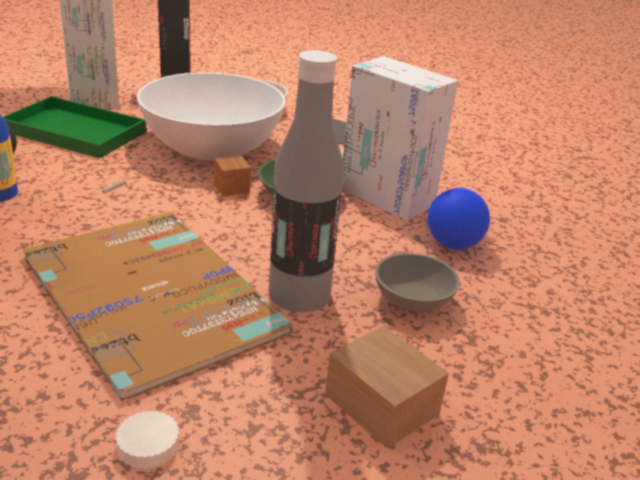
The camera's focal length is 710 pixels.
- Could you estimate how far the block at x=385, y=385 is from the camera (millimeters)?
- Roughly 521 mm.
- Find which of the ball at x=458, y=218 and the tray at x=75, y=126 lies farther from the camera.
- The tray.
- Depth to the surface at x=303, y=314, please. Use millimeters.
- Roughly 657 mm.
